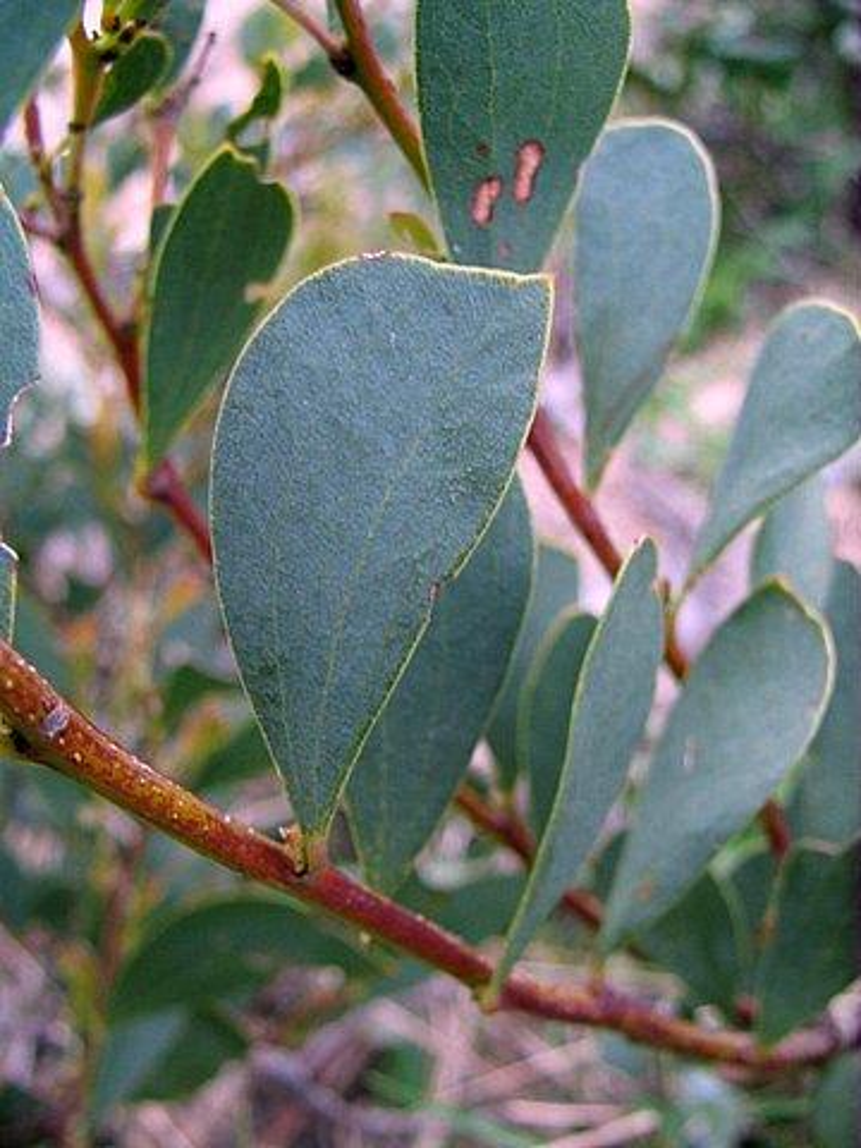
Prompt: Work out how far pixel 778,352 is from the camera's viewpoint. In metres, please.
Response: 0.208 metres

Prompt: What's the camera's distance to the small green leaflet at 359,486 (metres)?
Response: 0.160 metres

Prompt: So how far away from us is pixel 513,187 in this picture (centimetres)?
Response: 18.5 centimetres

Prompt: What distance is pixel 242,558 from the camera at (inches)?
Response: 6.4 inches

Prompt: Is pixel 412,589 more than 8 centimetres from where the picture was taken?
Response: yes

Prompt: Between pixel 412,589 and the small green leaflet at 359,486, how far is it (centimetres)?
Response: 0.8 centimetres

